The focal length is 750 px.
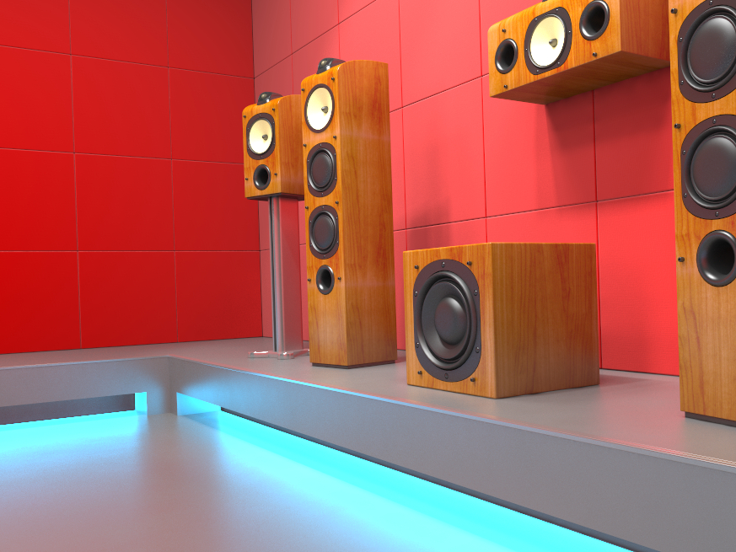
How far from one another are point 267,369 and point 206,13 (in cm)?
254

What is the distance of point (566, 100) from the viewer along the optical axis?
2.32 meters

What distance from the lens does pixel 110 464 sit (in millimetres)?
2279

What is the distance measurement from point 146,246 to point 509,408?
289 cm

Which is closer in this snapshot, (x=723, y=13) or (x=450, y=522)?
(x=723, y=13)

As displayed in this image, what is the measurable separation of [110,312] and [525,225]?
2369 mm

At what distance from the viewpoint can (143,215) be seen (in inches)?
158

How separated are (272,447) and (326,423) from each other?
51 cm

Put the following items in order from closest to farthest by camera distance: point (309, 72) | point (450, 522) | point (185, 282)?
point (450, 522) → point (309, 72) → point (185, 282)

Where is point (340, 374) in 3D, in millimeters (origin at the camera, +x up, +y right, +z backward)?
(-305, -86, -2302)

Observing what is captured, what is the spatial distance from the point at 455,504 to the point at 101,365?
1.89m

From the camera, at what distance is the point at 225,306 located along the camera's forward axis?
4.23 m

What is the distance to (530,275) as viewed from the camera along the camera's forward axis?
1769mm

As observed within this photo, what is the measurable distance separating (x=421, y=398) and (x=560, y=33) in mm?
1070

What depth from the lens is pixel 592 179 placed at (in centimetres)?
224

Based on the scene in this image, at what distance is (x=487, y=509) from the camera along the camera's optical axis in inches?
66.7

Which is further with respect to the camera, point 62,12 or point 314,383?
point 62,12

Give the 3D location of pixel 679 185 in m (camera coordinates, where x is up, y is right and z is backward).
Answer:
(0.17, 0.59, -1.40)

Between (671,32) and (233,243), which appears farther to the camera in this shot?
(233,243)

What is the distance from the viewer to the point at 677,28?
1401 millimetres

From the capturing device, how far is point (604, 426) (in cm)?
134

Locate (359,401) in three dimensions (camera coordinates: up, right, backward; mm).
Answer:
(-316, -21, -1872)

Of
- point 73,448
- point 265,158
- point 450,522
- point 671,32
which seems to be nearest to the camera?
point 671,32
